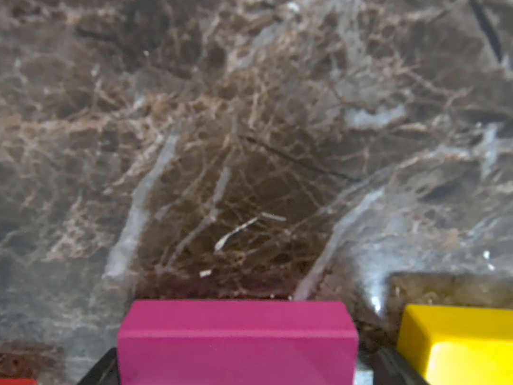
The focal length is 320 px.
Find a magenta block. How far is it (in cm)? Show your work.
Position in the image: (221, 365)
Edge pixels: (119, 365), (355, 366)
Apparent size = √((355 - 119)² + (366 - 365)²) = 236 px
Actual size ≈ 5.9 cm
Distance from the camera = focal length × actual size / apparent size = 320 × 5.9 / 236 = 8.0 cm
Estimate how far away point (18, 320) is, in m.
0.09
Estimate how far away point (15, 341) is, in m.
0.10
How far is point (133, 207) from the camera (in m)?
0.09
